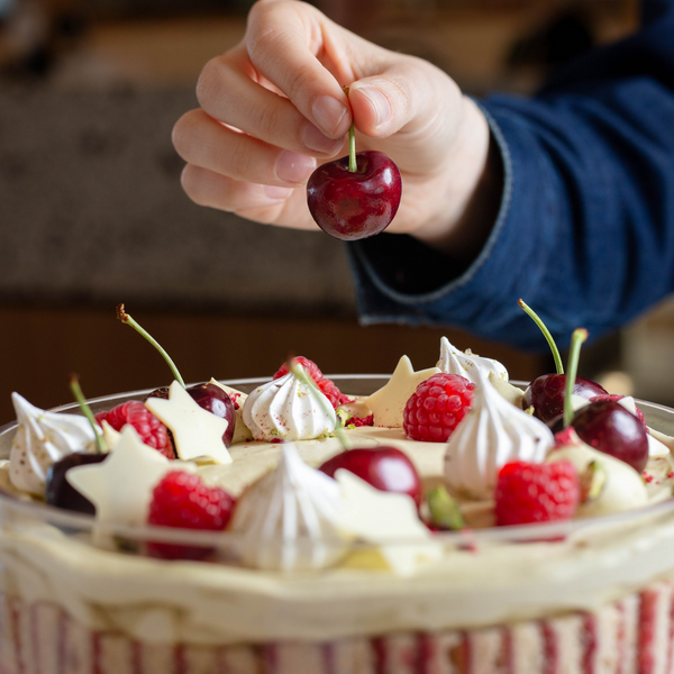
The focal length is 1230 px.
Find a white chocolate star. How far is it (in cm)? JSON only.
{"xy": [124, 480], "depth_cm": 31.5}
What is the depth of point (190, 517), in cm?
30.7
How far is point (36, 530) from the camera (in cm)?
30.8
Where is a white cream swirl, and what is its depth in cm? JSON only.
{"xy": [492, 442], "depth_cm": 33.8}
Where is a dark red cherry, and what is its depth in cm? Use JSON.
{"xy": [380, 470], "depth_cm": 31.7}
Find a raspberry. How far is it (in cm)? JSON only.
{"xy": [187, 511], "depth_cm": 30.7}
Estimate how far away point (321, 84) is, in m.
0.390
